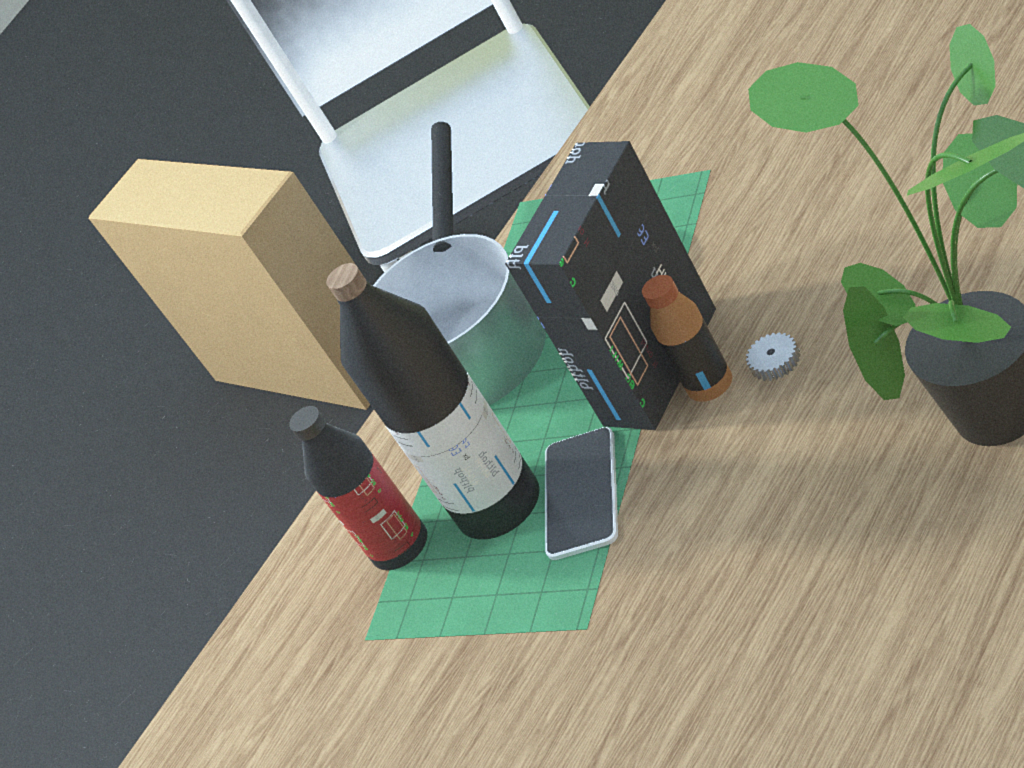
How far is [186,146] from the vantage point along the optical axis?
4.56m

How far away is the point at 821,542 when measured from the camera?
161.0 centimetres

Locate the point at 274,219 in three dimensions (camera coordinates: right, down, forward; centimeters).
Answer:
(-41.4, -28.7, 333.2)

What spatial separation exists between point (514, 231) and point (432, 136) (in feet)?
0.45

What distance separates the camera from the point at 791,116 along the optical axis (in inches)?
56.75

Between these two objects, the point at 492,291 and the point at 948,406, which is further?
the point at 492,291

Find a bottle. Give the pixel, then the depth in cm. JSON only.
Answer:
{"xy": [432, 407], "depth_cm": 167.2}

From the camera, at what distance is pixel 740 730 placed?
151.5cm

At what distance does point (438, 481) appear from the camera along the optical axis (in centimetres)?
173.7

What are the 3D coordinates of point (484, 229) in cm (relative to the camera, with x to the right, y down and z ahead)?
(-5.5, -30.8, 380.2)

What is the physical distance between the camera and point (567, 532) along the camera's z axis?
1.74 metres

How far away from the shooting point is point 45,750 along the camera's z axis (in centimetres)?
331.6

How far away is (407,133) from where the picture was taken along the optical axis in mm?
3279

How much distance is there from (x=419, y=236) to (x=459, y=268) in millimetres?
1080

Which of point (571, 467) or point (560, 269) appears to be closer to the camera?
point (560, 269)

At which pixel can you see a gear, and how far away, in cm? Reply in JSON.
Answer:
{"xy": [773, 356], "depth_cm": 176.9}

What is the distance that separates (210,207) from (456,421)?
1792mm

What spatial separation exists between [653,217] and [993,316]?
403 mm

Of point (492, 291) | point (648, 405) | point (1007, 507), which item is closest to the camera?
point (1007, 507)
